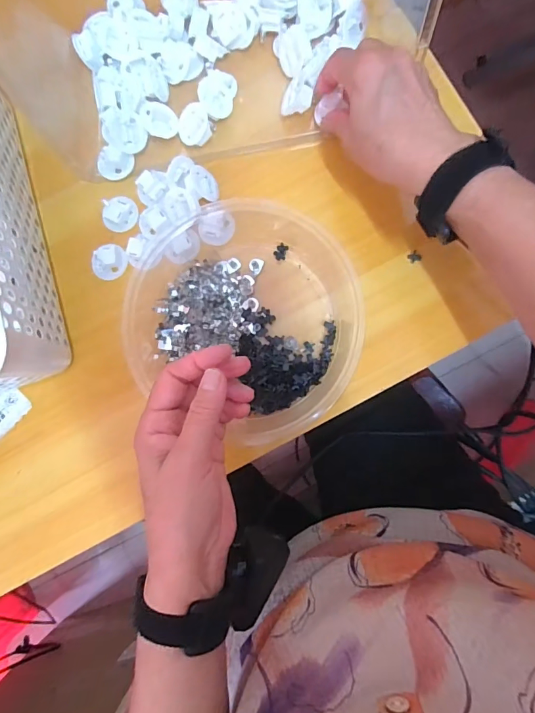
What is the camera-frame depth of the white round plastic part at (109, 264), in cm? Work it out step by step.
Edge pixels: (109, 243), (109, 281)
Real size across the line of sight ≈ 3.3 cm
Size in pixels = 281 − 243 = 38 px
Focal length ≈ 420 px
Distance from the camera = focal length × real size ÷ size in pixels = 420 × 3.3 ÷ 38 = 36.5 cm
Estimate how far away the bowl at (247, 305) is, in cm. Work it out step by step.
Edge pixels: (247, 199), (245, 446)
Real size across the line of sight ≈ 20.3 cm
Size in pixels = √((247 − 245)² + (446 − 199)²) = 247 px
Distance from the camera = focal length × real size ÷ size in pixels = 420 × 20.3 ÷ 247 = 34.5 cm
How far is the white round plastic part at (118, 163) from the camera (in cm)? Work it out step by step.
Edge pixels: (96, 163), (134, 163)
Real size across the line of sight ≈ 3.4 cm
Size in pixels = 134 − 96 = 38 px
Distance from the camera = focal length × real size ÷ size in pixels = 420 × 3.4 ÷ 38 = 37.6 cm
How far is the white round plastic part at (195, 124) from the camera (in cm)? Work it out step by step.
Edge pixels: (196, 101), (196, 146)
Real size across the line of sight ≈ 3.9 cm
Size in pixels = 146 − 101 = 45 px
Distance from the camera = focal length × real size ÷ size in pixels = 420 × 3.9 ÷ 45 = 36.4 cm
